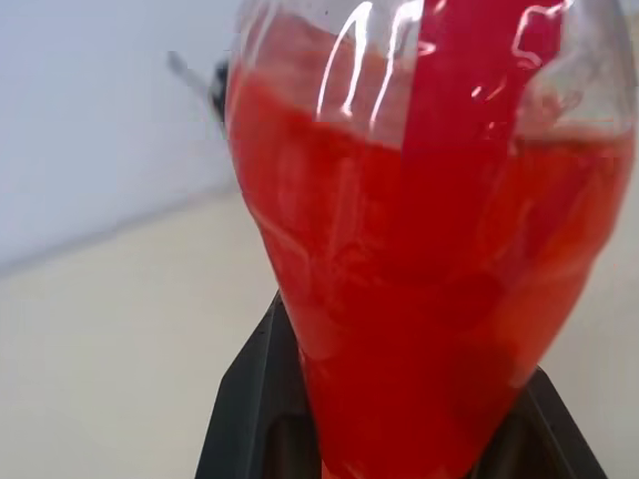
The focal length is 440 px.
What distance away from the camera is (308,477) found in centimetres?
6.4

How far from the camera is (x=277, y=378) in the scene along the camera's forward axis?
6.4 cm

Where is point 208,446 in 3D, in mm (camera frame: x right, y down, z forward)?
(-15, 28, 59)

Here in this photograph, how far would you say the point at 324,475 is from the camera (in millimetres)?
65

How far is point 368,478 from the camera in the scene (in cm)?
6.4

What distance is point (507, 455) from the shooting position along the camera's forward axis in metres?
0.06

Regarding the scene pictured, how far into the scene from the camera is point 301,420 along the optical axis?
6.0 cm

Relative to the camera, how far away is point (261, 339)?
0.233 ft

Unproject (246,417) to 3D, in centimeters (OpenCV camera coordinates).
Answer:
(-1.0, 2.4, 5.9)

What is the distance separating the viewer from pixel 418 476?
0.06 metres
